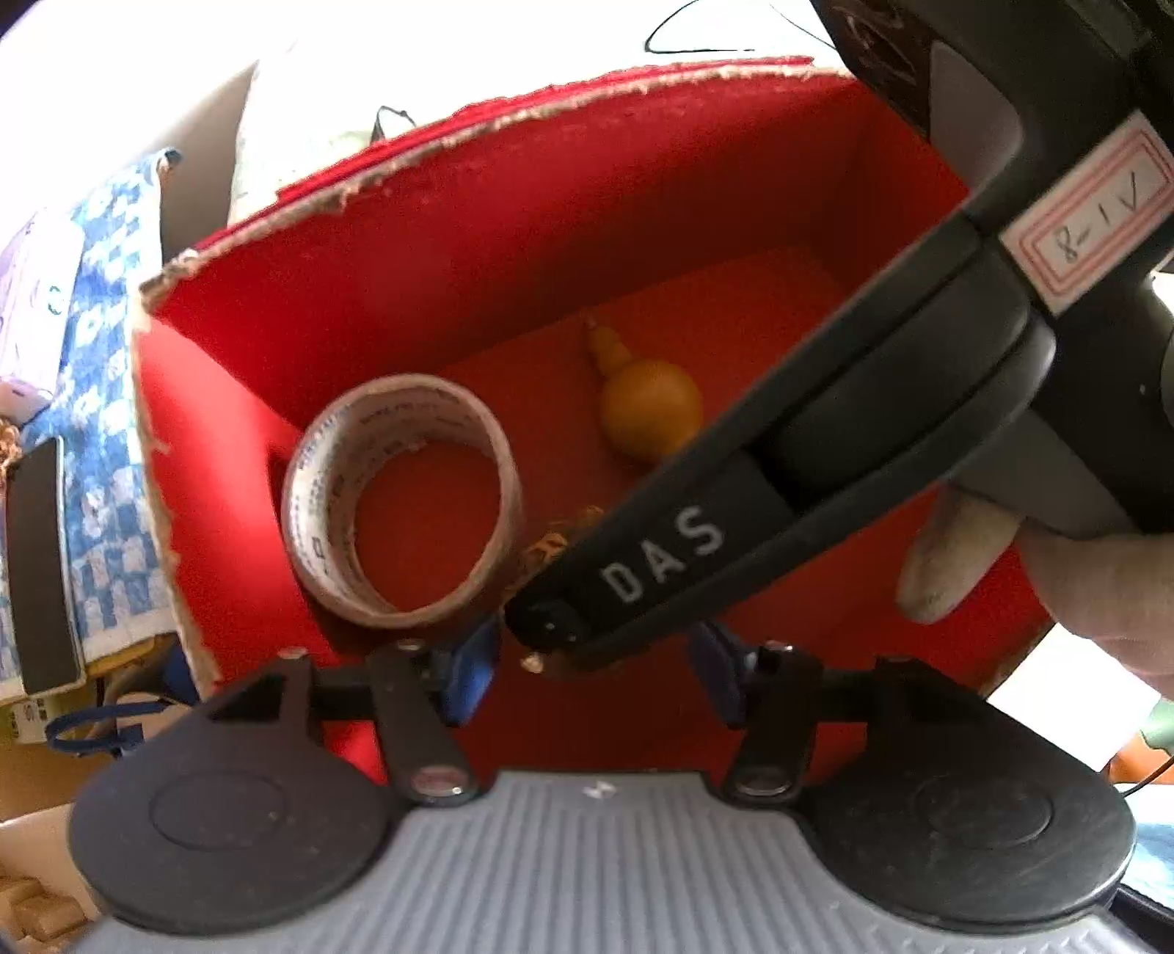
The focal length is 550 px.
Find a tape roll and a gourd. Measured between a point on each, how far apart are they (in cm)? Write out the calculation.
Tape roll: pixel (404, 514), depth ≈ 22.2 cm
Gourd: pixel (650, 404), depth ≈ 19.8 cm
Offset in the image plane ≈ 11.0 cm
Depth offset = 22.2 - 19.8 = 2.4 cm
Straight-line distance = sqrt(offset in the image plane^2 + depth offset^2) = sqrt(11.0^2 + 2.4^2) = 11.3 cm
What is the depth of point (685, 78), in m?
0.13
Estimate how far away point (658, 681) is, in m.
0.21
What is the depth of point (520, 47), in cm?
30.6
